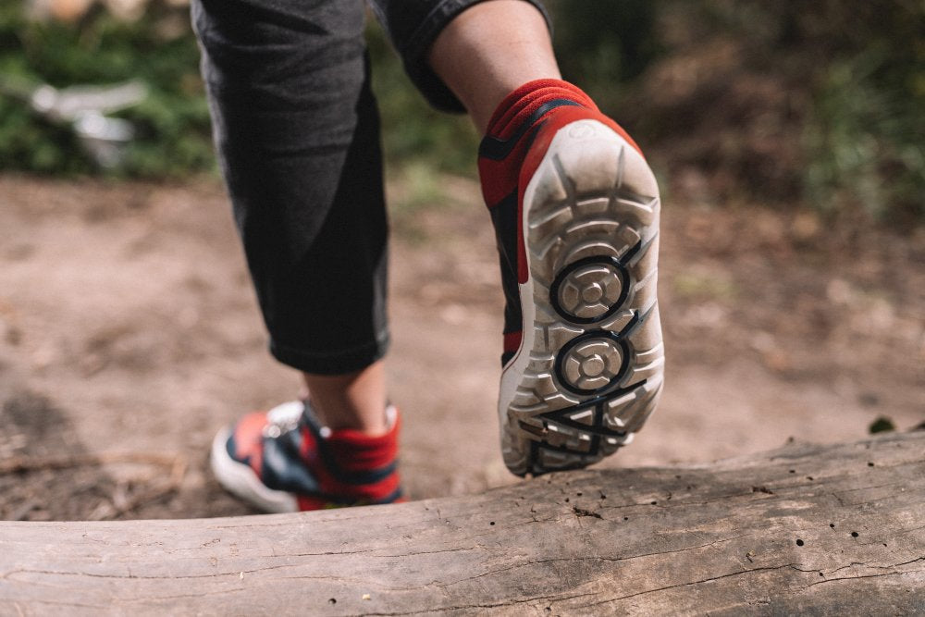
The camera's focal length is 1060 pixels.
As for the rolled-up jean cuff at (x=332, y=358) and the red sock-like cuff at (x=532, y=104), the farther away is the rolled-up jean cuff.
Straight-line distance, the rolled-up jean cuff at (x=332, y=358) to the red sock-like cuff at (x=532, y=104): 32 cm.
